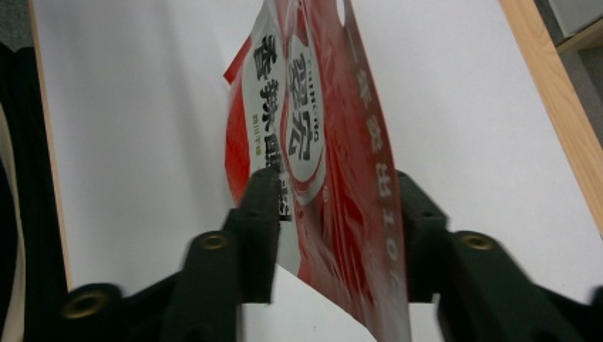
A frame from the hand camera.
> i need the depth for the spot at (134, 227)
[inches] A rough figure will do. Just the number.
10
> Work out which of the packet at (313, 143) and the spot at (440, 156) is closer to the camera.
packet at (313, 143)
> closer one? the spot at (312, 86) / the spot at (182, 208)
spot at (312, 86)
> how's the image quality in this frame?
The lighting is adequate but the picture is a bit soft, with the gripper jaws looking blurry.
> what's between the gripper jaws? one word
packet
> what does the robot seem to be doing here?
It seems to be picking up or putting down a red and white packet over a white tabletop.
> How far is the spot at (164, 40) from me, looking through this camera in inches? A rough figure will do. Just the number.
11
